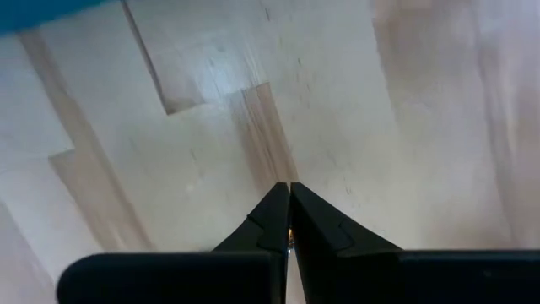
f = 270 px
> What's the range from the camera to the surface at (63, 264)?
About 5.2 in
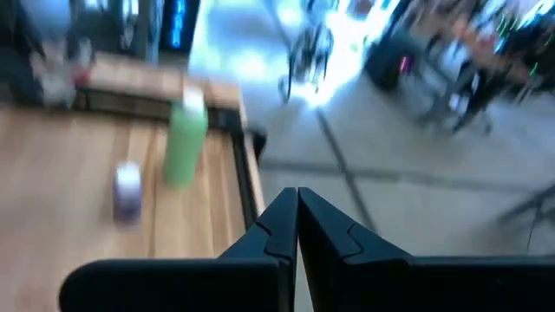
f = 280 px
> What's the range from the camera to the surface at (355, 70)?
About 131.9 in
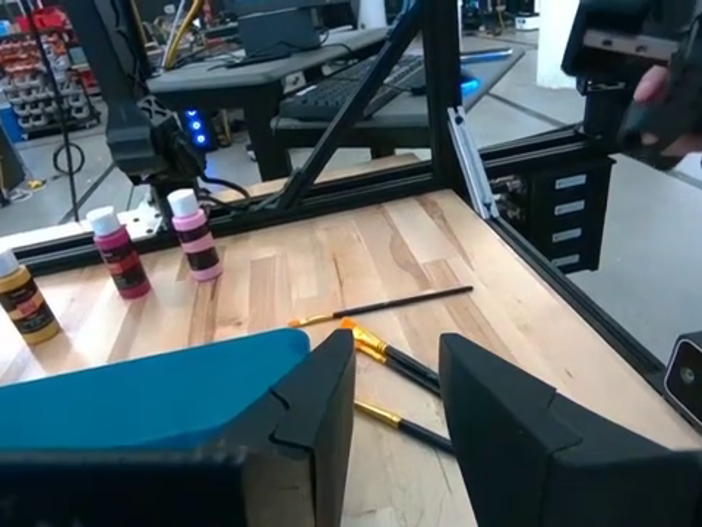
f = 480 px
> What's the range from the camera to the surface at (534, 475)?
About 2.4 in
